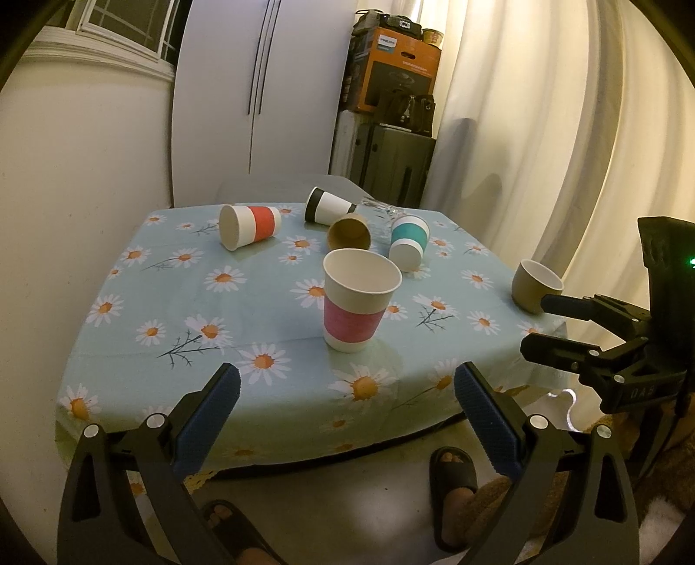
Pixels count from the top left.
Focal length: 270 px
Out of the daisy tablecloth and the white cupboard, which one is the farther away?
the white cupboard
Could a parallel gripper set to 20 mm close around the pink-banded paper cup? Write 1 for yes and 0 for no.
0
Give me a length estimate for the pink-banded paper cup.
approximately 101 mm
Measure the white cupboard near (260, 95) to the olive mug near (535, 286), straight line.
approximately 1577 mm
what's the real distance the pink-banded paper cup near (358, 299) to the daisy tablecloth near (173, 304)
approximately 236 mm
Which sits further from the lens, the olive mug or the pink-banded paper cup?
the olive mug
